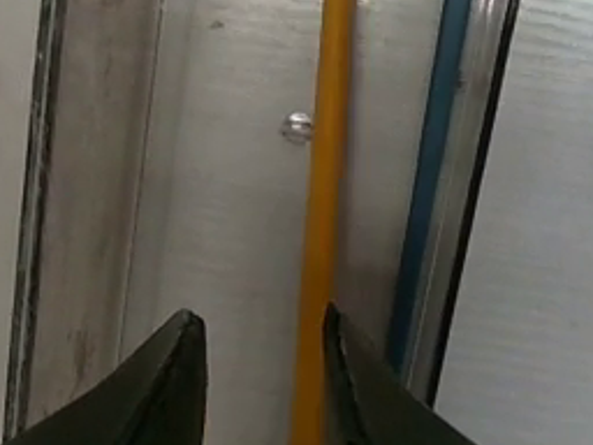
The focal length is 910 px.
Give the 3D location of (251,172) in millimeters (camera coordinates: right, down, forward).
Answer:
(-11, -12, 220)

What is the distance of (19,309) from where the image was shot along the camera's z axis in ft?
0.569

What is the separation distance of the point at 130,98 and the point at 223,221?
3.7 centimetres

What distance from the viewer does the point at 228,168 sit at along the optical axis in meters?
0.220

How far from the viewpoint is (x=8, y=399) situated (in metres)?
0.179

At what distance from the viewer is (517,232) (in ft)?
0.708

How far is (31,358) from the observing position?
177 millimetres

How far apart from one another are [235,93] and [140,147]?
0.088 ft

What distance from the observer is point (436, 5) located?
20.6 cm

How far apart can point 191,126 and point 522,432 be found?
0.112 meters

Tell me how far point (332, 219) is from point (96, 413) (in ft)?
0.395

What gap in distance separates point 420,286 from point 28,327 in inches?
3.69

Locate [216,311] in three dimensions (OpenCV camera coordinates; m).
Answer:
(-0.020, 0.022, 0.229)

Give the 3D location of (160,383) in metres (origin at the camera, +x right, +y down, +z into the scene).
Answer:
(-0.016, 0.019, 0.108)

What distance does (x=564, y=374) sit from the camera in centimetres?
22.2

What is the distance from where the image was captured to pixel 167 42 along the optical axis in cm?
21.5

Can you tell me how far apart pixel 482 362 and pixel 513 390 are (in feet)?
0.034

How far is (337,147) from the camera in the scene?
8.23 inches
